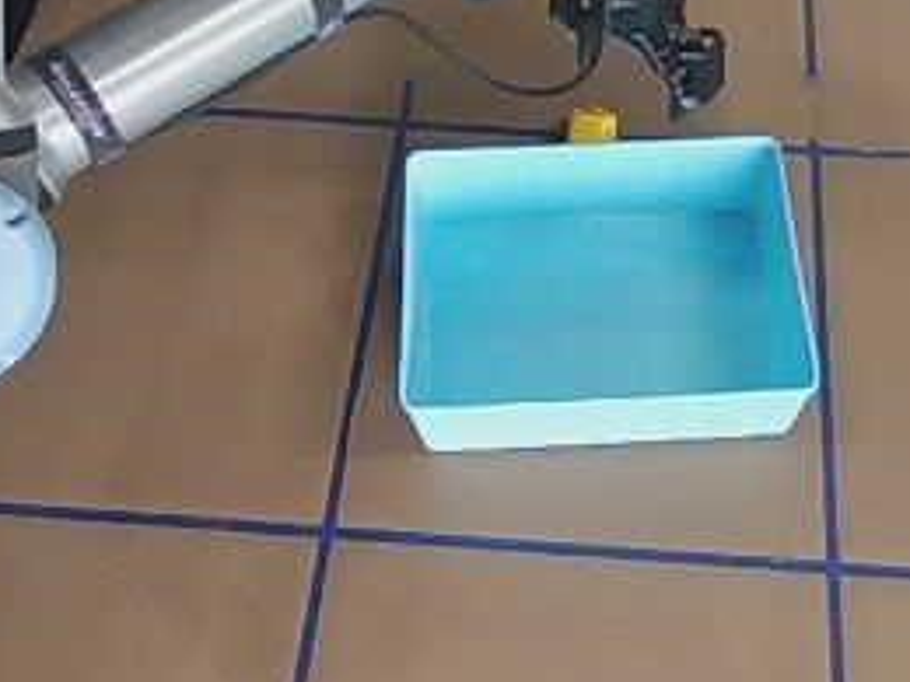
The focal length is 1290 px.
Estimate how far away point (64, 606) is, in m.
0.99
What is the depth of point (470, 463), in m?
1.06
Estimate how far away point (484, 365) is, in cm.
110.0
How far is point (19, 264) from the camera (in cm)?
60.2
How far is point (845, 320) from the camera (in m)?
1.13
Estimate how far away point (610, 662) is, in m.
0.97
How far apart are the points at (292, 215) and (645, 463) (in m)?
0.40
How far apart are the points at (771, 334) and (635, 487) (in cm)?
18.3
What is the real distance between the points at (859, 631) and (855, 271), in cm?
31.8
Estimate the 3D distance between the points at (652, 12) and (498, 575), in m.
0.45
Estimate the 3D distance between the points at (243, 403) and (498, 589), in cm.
26.9
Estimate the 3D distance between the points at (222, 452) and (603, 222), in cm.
38.7
